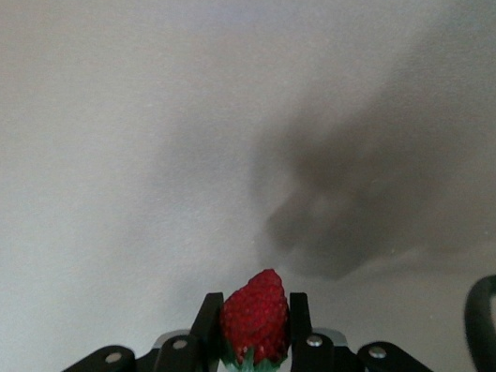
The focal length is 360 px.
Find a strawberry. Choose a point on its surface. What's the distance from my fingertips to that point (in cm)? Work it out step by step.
Where the fingertips would meet: at (255, 310), depth ≈ 16.4 cm
Strawberry: at (253, 318), depth ≈ 13.3 cm
Forward = object depth − fingertip depth = 13.3 − 16.4 = -3.1 cm
Right of the fingertips ≈ 0.1 cm
Down from the fingertips ≈ -0.8 cm
Distance = √(forward² + right² + down²) = √((-3.1)² + 0.1² + (-0.8)²) = 3.2 cm
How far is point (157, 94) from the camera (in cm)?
15.8
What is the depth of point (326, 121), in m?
0.149
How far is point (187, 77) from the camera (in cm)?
15.2
